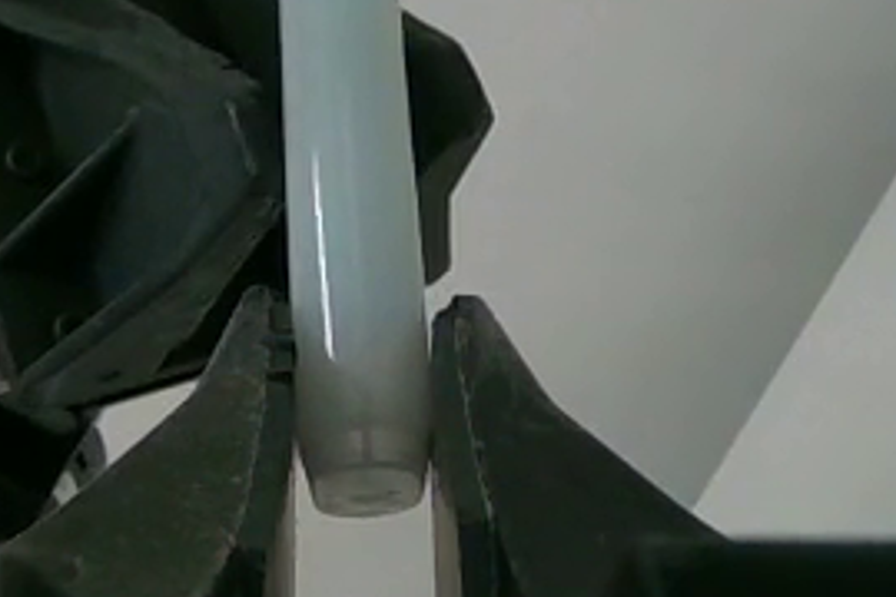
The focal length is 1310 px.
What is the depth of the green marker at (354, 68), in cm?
14.3
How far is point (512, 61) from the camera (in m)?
0.807
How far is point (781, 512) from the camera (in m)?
0.641
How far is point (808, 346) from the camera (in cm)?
72.2
